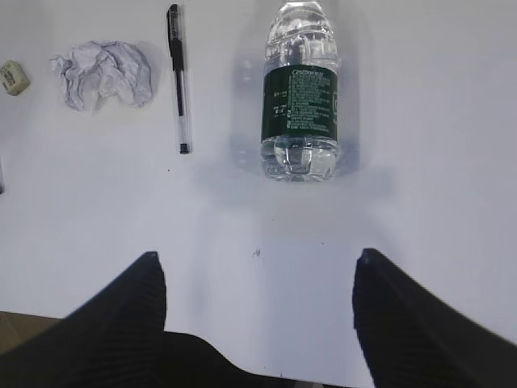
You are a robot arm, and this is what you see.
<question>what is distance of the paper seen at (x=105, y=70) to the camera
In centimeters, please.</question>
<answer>36.2 cm</answer>
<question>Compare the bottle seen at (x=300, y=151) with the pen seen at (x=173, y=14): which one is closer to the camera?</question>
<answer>the bottle</answer>
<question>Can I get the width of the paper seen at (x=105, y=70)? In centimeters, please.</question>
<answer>5.0 cm</answer>
